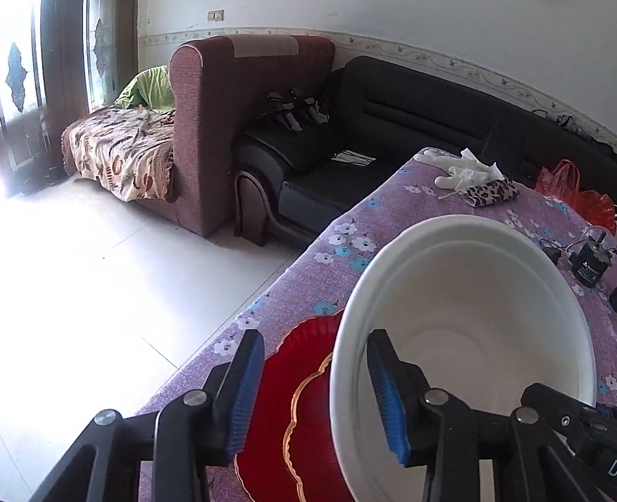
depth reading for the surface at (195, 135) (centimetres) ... 110.4
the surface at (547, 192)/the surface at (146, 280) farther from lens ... surface at (146, 280)
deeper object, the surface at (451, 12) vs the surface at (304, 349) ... surface at (451, 12)
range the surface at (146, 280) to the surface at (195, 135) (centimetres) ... 66.1
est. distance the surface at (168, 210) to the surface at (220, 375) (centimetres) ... 155.9
